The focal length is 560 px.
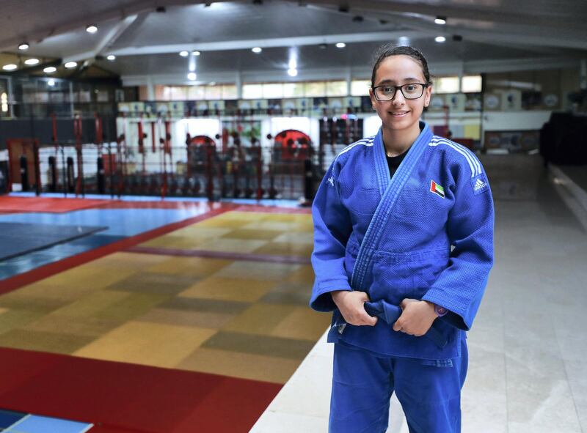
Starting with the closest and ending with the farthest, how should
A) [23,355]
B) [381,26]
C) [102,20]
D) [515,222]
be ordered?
1. [23,355]
2. [515,222]
3. [102,20]
4. [381,26]

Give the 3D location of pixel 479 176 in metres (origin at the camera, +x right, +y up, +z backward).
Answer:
(0.61, 0.13, -1.85)

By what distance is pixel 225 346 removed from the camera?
4.77 meters

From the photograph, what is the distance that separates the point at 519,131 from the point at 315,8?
1042 cm

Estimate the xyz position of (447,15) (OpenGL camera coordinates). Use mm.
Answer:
(3431, 4465, -12406)

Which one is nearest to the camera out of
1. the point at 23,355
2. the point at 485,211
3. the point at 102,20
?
the point at 485,211

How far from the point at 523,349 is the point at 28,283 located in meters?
5.65

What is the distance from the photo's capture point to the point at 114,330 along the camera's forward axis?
203 inches

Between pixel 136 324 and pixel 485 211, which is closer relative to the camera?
pixel 485 211

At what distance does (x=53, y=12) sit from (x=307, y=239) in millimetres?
6909

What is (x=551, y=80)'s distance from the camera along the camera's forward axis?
20406mm

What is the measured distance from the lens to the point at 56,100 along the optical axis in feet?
63.3

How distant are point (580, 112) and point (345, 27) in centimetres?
818

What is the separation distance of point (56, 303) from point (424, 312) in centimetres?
524

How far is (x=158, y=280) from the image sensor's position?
6918 mm

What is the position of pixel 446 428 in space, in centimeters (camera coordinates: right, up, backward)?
(51, -71, -186)

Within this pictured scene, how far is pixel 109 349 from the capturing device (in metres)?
4.68

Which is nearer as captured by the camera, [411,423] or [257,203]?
[411,423]

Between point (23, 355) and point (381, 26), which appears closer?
point (23, 355)

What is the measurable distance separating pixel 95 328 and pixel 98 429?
6.60 feet

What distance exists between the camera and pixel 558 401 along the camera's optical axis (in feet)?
10.4

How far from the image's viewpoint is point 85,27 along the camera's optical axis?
43.3ft

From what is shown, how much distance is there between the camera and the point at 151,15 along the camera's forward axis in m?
14.8
